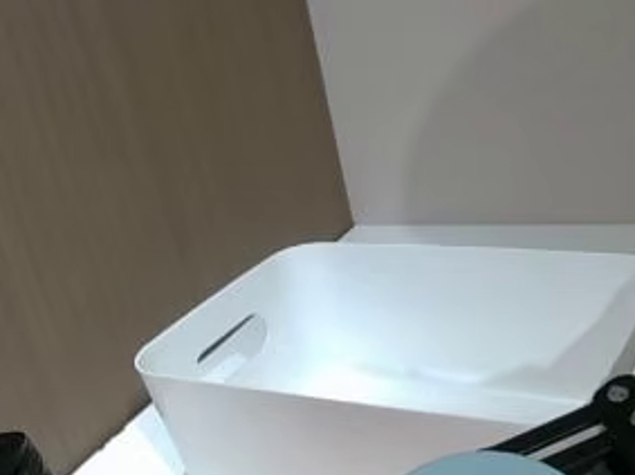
Please tell me the depth of the point at column 351, row 211 as seen from the camera. Tell me briefly. About 101.1 cm from the camera.
Between the point at column 317, row 373 and the point at column 514, row 3, which is nearer the lens? Answer in a sentence. Pretty sure it's the point at column 317, row 373.
Tell me how far into the scene the point at column 171, row 142 sits, measured from the camera. Answer in a sentence. The depth is 77.1 cm.
